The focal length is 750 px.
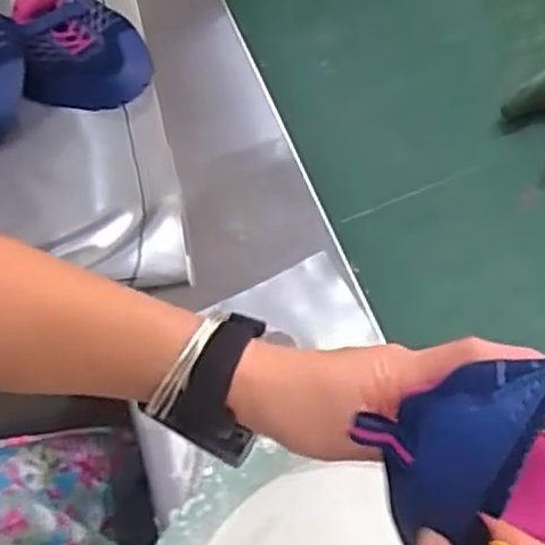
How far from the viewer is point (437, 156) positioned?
848 millimetres

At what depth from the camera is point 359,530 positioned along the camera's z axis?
0.617m

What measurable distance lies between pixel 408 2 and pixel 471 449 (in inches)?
30.71

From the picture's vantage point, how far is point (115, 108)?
916 millimetres

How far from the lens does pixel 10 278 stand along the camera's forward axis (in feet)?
1.320

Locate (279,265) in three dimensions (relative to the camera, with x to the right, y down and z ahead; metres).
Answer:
(0.011, -0.010, 0.807)

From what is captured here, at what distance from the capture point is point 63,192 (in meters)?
0.878

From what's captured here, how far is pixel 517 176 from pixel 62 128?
53.4cm

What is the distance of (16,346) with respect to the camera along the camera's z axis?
41.1 cm

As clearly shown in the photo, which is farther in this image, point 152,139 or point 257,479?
point 152,139

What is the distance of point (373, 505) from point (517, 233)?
1.104 feet

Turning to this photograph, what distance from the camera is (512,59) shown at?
876 millimetres

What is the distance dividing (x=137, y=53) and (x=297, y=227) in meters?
0.308

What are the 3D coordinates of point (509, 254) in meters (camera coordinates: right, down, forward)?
(0.256, -0.018, 0.786)

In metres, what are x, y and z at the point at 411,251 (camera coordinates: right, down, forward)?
(0.153, -0.024, 0.813)

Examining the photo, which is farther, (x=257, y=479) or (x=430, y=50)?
(x=430, y=50)

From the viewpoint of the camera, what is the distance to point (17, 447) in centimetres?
78.5

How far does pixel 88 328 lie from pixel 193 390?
0.202ft

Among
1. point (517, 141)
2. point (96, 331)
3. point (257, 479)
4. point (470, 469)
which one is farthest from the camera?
point (517, 141)

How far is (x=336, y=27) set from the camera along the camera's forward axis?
97.3 centimetres

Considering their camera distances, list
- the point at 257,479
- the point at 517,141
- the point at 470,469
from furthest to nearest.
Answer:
1. the point at 517,141
2. the point at 257,479
3. the point at 470,469

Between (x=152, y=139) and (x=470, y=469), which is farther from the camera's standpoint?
(x=152, y=139)

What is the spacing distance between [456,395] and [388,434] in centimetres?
4.1
